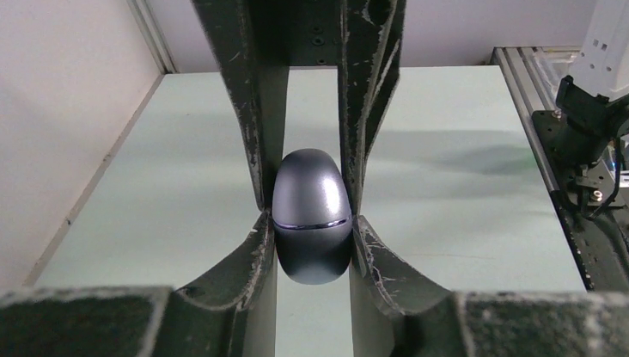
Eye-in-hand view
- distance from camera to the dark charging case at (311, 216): 13.0 cm
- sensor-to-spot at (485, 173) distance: 55.0 cm
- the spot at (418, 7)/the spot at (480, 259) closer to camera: the spot at (480, 259)
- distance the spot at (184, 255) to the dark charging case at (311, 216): 43.1 cm
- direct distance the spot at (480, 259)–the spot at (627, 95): 25.7 cm
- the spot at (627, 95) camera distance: 41.9 cm
